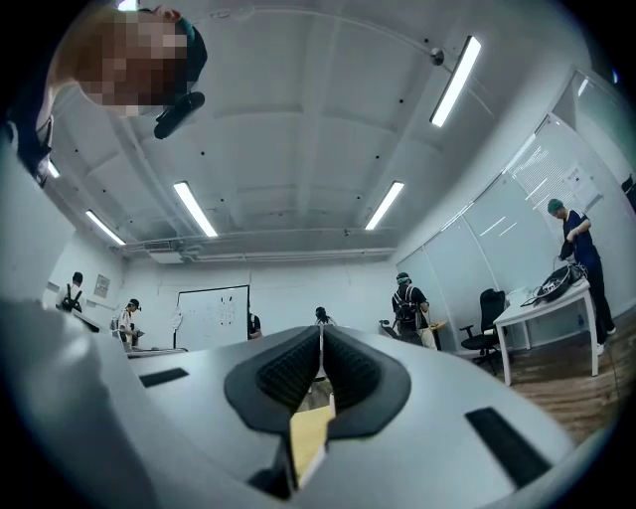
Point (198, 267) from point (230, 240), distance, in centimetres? roughly 128.7 cm
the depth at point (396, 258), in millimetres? 4269 mm from the camera.
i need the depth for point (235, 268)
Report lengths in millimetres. The camera is 3727 mm from point (235, 268).
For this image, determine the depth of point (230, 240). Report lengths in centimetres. Point (230, 240) sits about 363.8 cm away.
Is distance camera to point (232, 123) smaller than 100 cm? nope
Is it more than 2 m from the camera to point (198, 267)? yep
